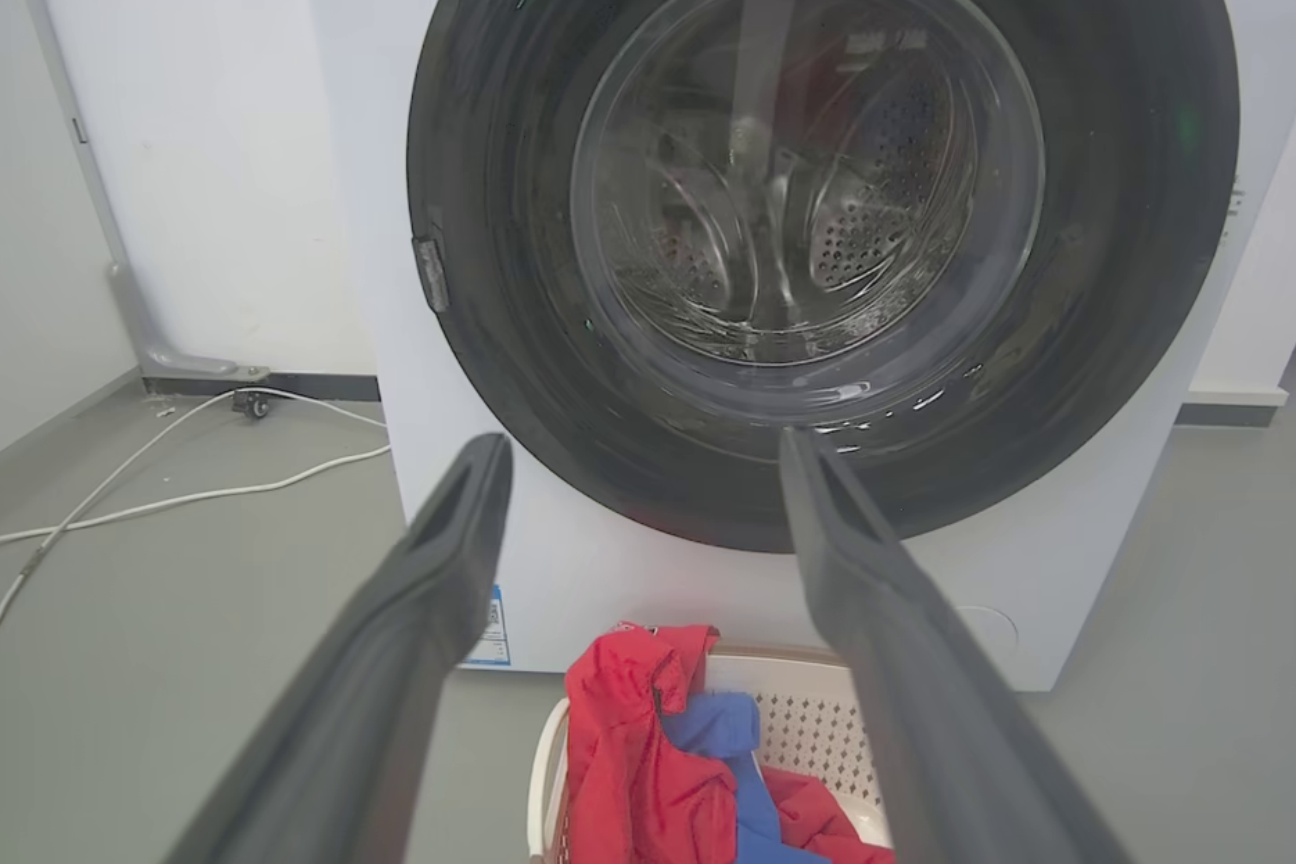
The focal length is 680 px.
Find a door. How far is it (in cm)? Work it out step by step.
Location: (1126, 200)
Edge pixels: (413, 237), (1219, 237)
Apparent span = 1219 - 413 = 806 px
Actual span ≈ 48.9 cm
Depth = focal length · actual span / apparent span = 680 · 48.9 / 806 = 41.3 cm
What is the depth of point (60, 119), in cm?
96.6
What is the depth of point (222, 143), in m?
1.001
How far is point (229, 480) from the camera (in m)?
1.003
